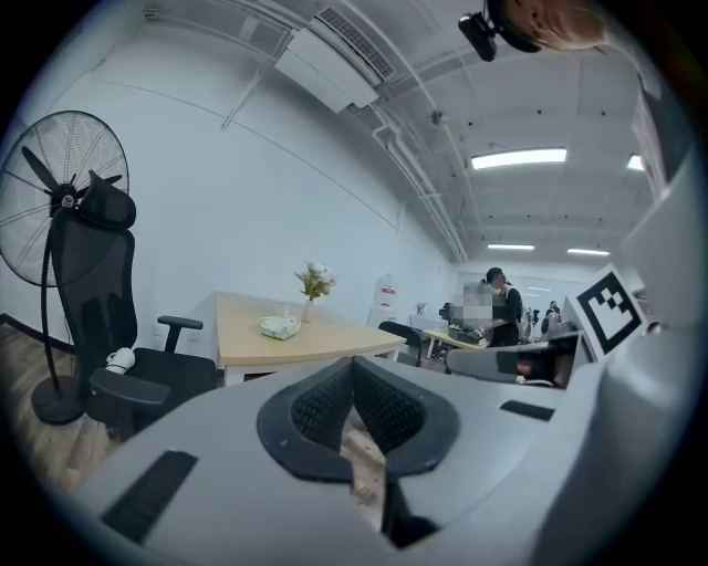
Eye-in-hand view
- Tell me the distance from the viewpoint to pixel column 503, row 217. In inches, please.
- Roughly 141.0in.
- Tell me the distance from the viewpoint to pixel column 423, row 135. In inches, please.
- Roughly 78.3in.
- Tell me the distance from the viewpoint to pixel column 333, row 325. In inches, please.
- Roughly 39.0in.
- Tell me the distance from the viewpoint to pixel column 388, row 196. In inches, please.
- Roughly 95.2in.
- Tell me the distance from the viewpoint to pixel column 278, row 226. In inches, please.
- Roughly 52.7in.
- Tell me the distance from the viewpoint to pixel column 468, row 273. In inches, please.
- Roughly 190.6in.
